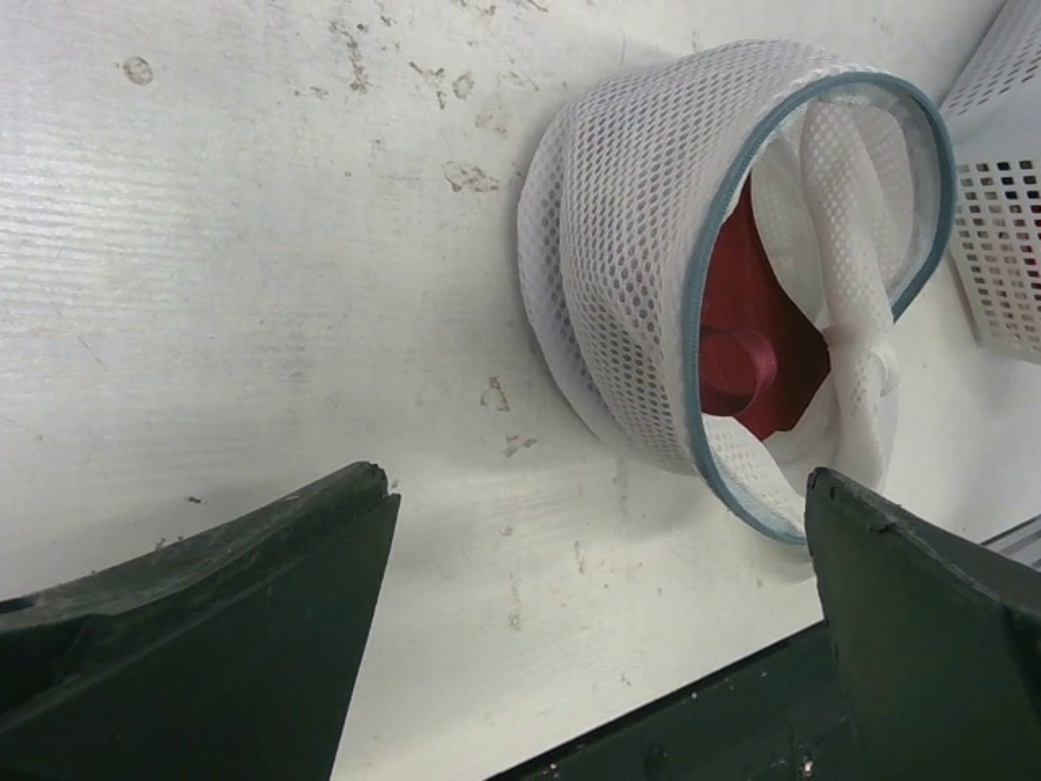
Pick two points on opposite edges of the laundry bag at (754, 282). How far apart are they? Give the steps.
True size: about 15.0 cm
Endpoints: (518, 220), (894, 319)
Apparent size = sqrt((894 - 518)^2 + (319 - 220)^2) = 389 px
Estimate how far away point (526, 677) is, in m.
0.279
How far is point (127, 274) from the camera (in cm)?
18.6
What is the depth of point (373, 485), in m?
0.136
